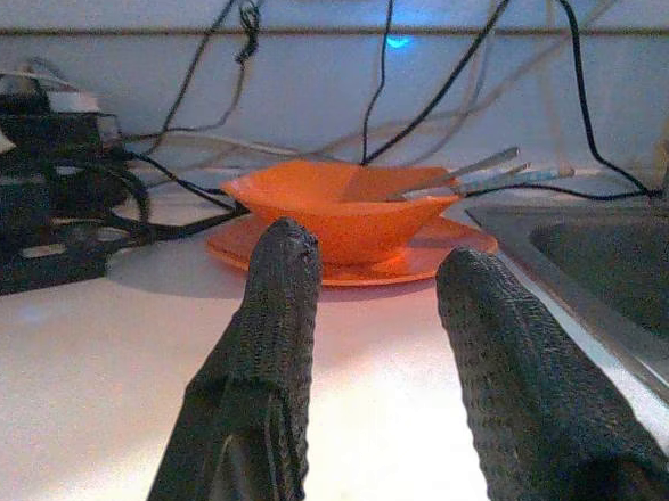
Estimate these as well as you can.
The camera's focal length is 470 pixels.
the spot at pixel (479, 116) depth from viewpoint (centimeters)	56.9
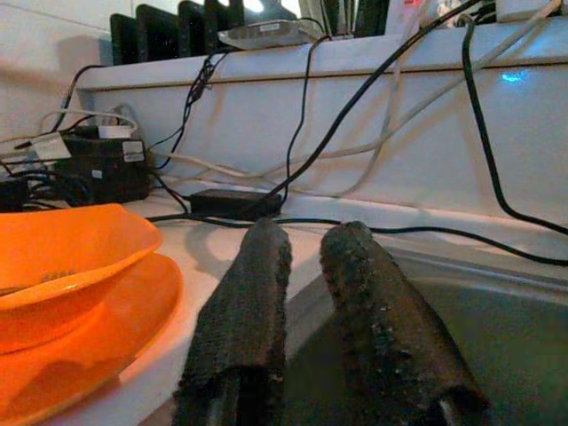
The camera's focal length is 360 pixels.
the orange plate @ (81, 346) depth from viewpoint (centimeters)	23.0
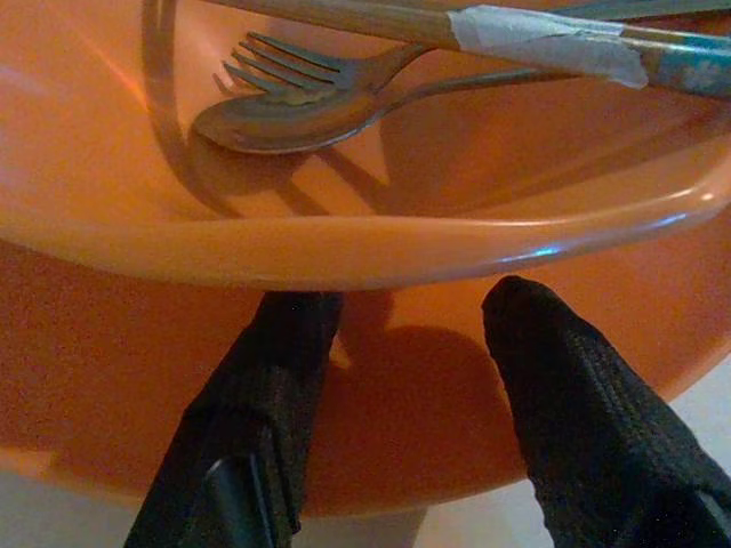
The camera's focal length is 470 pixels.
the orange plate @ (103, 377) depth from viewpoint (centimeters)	8.6
